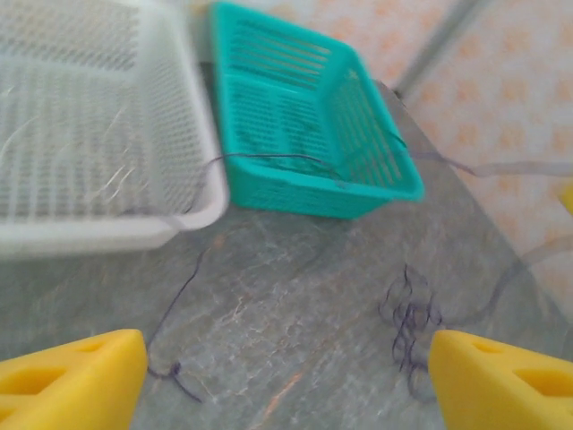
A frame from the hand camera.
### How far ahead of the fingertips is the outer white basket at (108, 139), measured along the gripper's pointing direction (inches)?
13.6 in

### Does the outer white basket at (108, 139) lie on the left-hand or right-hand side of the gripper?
left

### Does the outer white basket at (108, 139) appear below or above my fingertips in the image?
above

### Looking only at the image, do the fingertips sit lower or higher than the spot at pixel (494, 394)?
higher

